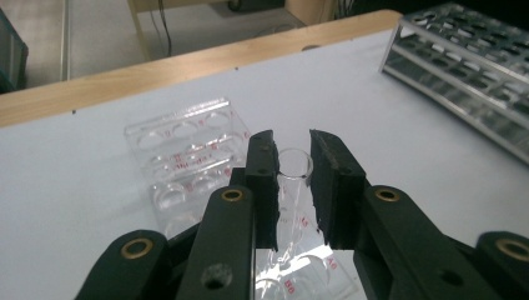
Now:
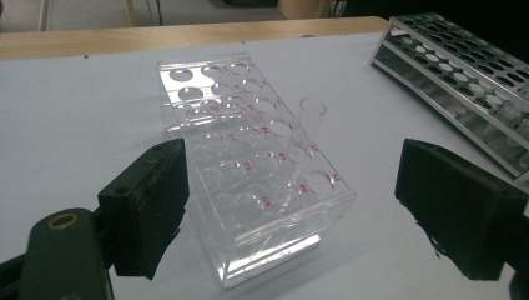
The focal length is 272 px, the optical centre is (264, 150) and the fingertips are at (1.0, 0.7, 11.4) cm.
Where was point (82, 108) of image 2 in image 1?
[67, 173]
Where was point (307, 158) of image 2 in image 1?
[296, 236]
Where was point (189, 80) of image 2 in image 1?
[159, 144]
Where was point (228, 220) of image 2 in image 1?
out of view
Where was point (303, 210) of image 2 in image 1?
out of view
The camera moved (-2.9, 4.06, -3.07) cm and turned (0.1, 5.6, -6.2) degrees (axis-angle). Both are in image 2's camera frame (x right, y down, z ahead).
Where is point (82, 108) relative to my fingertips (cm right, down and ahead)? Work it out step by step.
Match in image 1: (67, 173)
Lens distortion: small
With the camera's turn undone = (67, 173) rotated by (-0.1, -5.6, 6.2) degrees = (22, 151)
Parallax in x = 22 - 82 = -60 px
Pixels from centre = 22 - 264 = -242 px
Depth = (focal length × move right - pixels from centre × move ahead) / parallax = (272 × (-2.9) - (-242) × (-3.07)) / (-60) = (-788.8 - 742.94) / (-60) = -1531.74 / (-60) = 25.5 cm
Right of the camera ≈ -17.2 cm
Down from the camera ≈ -4.0 cm
From the fingertips = (right, down, depth) - fingertips = (-17.2, -4.0, 25.5) - (1.0, 0.7, 11.4) = (-18.2, -4.7, 14.1) cm
Between the fingers? no
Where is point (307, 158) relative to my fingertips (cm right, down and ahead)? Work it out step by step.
Match in image 1: (296, 236)
Lens distortion: small
With the camera's turn undone = (296, 236) rotated by (-0.1, -5.6, 6.2) degrees = (260, 238)
Parallax in y = 238 - 158 = 80 px
Pixels from centre = 238 - 150 = 88 px
Depth = (focal length × move down - pixels from centre × move ahead) / parallax = (272 × 4.06 - 88 × (-3.07)) / 80 = (1104.32 - (-270.16)) / 80 = 1374.48 / 80 = 17.2 cm
Right of the camera = (x - centre x) × depth / focal length = (307 - 264) × 17.2 / 272 = 2.7 cm
Down from the camera = (y - centre y) × depth / focal length = (158 - 150) × 17.2 / 272 = 0.5 cm
From the fingertips = (right, down, depth) - fingertips = (2.7, 0.5, 17.2) - (1.0, 0.7, 11.4) = (1.7, -0.2, 5.8) cm
Between the fingers? no
